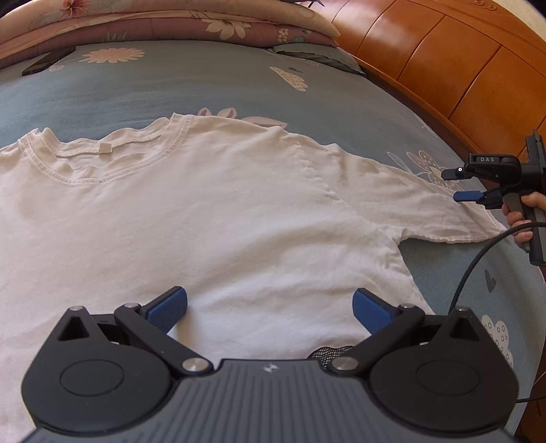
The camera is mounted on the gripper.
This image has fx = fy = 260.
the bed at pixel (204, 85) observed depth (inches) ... 13
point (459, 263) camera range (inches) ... 10
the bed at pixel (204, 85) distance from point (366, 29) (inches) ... 37
